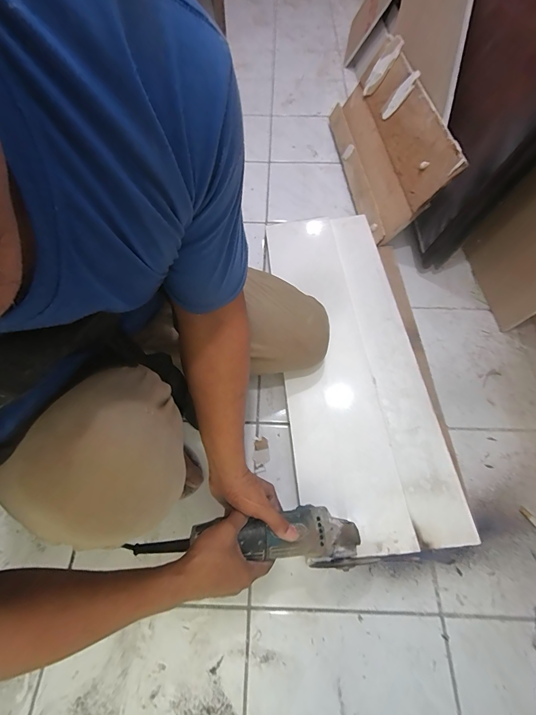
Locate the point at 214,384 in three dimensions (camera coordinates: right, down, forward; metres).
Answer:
(-0.068, 0.034, 0.417)

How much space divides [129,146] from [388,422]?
22.45 inches

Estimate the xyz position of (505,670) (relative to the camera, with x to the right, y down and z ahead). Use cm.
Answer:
(34.0, 44.9, 47.0)

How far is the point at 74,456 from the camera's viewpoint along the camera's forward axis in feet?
0.754

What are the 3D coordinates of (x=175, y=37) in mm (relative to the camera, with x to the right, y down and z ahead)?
(-49, -168, 173)

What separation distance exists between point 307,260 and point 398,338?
30.1 centimetres

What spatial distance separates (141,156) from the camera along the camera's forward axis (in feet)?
0.622

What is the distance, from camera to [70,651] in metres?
0.313

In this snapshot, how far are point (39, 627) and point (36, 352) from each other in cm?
27.4

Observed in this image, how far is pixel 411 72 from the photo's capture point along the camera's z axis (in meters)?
0.846

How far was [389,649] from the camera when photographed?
481mm

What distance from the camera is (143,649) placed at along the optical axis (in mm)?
483

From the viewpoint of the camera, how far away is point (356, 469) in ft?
1.868

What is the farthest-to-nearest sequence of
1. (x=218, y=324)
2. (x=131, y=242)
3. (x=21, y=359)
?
(x=218, y=324)
(x=131, y=242)
(x=21, y=359)

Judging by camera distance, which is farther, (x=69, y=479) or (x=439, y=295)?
(x=439, y=295)

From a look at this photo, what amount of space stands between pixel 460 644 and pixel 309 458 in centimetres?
33.8

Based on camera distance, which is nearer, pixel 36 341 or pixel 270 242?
pixel 36 341

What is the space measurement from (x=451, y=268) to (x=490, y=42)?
1.617 feet

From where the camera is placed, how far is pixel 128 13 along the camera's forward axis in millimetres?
157

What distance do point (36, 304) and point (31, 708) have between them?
61.4 centimetres

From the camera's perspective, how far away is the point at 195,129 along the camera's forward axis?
0.646 ft

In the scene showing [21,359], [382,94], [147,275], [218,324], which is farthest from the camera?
[382,94]

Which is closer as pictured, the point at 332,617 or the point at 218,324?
the point at 218,324
